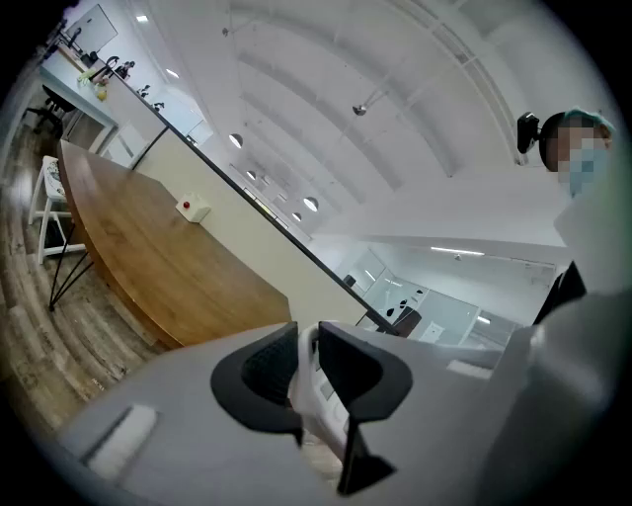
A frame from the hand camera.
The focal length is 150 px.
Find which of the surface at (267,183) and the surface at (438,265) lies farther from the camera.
surface at (267,183)
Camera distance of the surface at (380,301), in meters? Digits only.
4.07
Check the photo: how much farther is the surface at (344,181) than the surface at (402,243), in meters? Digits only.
1.79
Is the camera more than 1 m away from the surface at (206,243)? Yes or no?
No.
